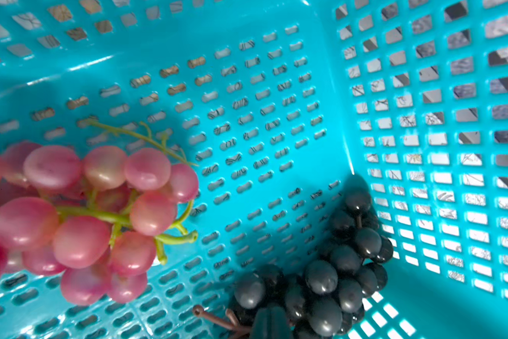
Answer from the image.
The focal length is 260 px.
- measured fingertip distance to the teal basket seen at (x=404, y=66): 4.9 inches
